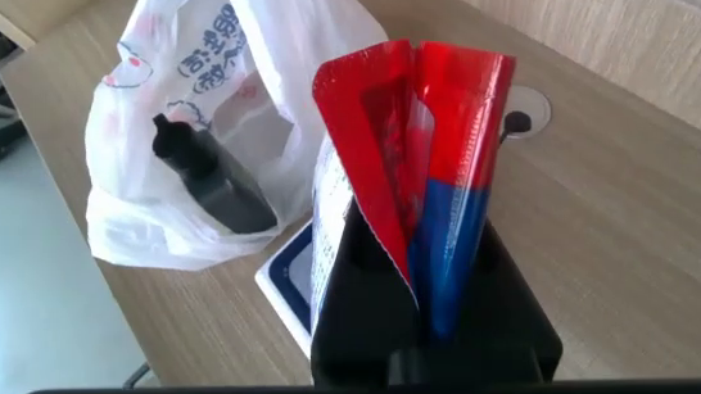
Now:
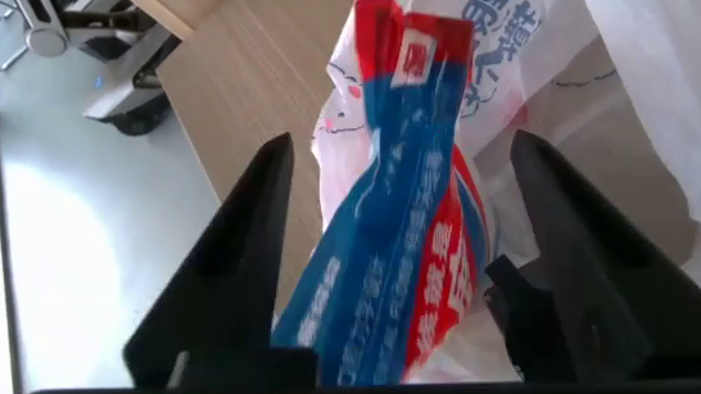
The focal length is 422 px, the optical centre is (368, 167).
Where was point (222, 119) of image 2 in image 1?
[55, 105]
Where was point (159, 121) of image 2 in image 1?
[6, 154]
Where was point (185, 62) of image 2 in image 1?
[26, 64]
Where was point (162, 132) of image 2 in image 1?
[7, 165]
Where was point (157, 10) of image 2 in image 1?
[2, 24]
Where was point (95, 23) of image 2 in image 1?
out of view
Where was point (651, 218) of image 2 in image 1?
hidden
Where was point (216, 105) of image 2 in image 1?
[50, 95]
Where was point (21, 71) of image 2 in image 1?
out of view
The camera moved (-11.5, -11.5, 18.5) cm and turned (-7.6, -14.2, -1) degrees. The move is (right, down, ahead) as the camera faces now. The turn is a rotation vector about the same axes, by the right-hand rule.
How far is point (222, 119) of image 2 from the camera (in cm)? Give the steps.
In image 1: (55, 105)
Lens distortion: small
Without the rotation = (55, 105) rotated by (7.6, 14.2, 1) degrees = (190, 54)
Shift in y = 54 - 119 = -65 px
Pixels from centre = 54 - 167 = -113 px
Depth = (focal length · move down - pixels from centre · move ahead) / shift = (422 · (-11.5) - (-113) · 18.5) / (-65) = (-4853 - (-2090.5)) / (-65) = -2762.5 / (-65) = 42.5 cm
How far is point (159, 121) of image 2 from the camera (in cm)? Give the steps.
In image 1: (6, 154)
Lens distortion: small
Without the rotation = (6, 154) rotated by (7.6, 14.2, 1) degrees = (156, 99)
Shift in y = 99 - 121 = -22 px
Pixels from centre = 99 - 167 = -68 px
Depth = (focal length · move down - pixels from centre · move ahead) / shift = (422 · (-11.5) - (-68) · 18.5) / (-22) = (-4853 - (-1258)) / (-22) = -3595 / (-22) = 163.4 cm
